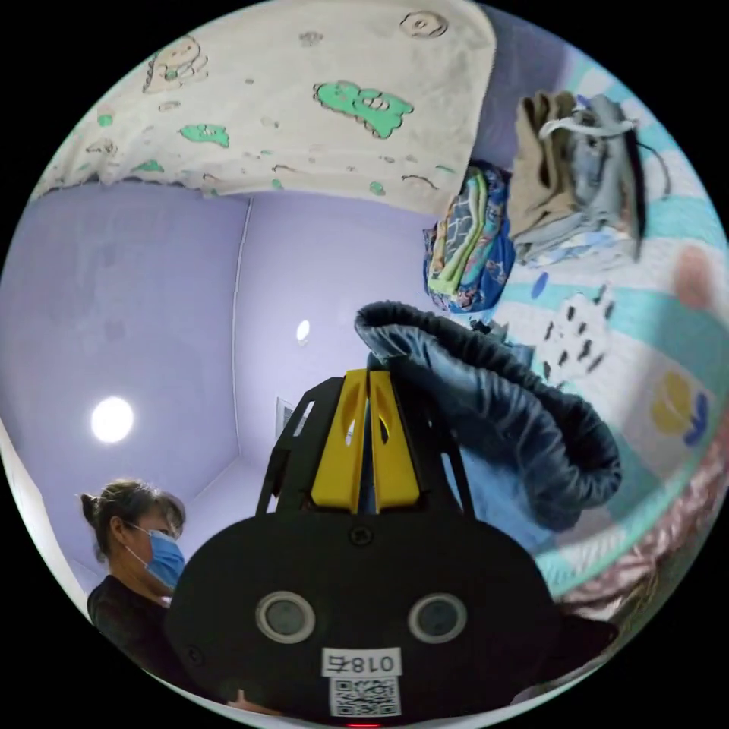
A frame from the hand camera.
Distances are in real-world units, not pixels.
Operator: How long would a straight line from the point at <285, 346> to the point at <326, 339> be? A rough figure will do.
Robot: 45 centimetres
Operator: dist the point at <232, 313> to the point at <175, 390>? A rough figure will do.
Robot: 99 centimetres
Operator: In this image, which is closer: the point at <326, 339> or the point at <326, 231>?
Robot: The point at <326, 231>
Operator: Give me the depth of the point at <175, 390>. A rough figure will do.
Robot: 157 centimetres
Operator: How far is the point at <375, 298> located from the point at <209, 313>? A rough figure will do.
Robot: 159 centimetres
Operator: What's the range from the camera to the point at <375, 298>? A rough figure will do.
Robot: 154 centimetres
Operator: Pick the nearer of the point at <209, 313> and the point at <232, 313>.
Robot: The point at <209, 313>
